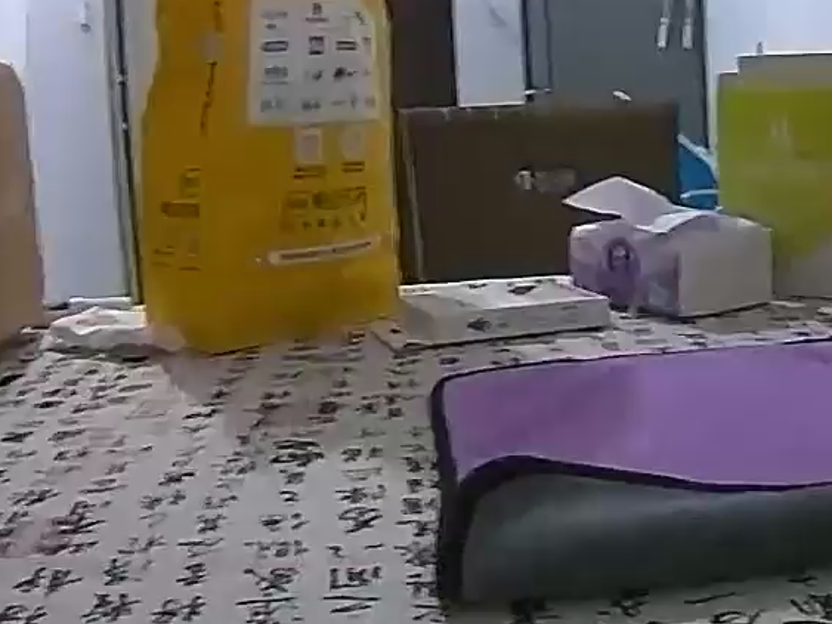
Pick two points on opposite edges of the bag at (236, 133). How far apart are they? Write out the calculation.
Real span ≈ 18.7 cm
Opposite edges: (144, 137), (390, 128)
Span in pixels = √((390 - 144)² + (137 - 128)²) = 246 px
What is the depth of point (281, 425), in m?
0.577
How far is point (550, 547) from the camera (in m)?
0.352
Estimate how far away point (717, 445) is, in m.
0.491
